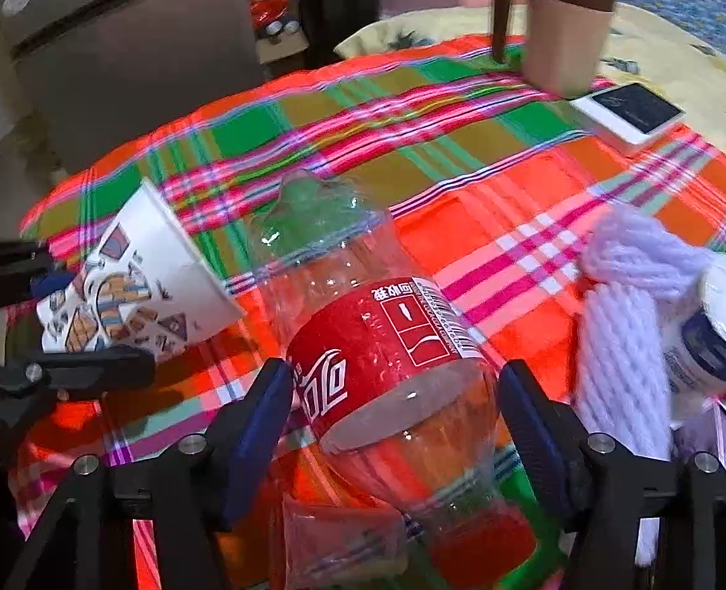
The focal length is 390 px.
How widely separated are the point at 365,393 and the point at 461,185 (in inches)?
6.67

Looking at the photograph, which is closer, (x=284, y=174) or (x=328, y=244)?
(x=328, y=244)

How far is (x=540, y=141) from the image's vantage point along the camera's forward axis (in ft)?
0.81

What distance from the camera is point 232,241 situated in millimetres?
218

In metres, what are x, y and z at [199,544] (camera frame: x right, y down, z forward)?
(-0.027, 0.041, 0.050)

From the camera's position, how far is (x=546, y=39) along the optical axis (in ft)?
0.79

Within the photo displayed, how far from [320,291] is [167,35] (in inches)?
29.83

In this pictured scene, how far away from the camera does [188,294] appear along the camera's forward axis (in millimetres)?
142

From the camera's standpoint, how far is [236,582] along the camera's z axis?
4.75 inches

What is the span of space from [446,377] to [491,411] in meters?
0.02

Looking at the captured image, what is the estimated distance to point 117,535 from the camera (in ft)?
0.18

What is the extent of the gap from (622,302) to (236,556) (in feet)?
0.65

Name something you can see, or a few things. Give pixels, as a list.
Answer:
- small white jar (724, 325)
- empty clear plastic cola bottle (375, 356)

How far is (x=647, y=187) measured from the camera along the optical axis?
21.5cm

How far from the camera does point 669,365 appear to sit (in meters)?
0.13

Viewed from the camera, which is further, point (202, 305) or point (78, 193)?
point (78, 193)

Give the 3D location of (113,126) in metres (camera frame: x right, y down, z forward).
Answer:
(-0.524, -0.334, 0.630)

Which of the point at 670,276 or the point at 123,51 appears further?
the point at 123,51
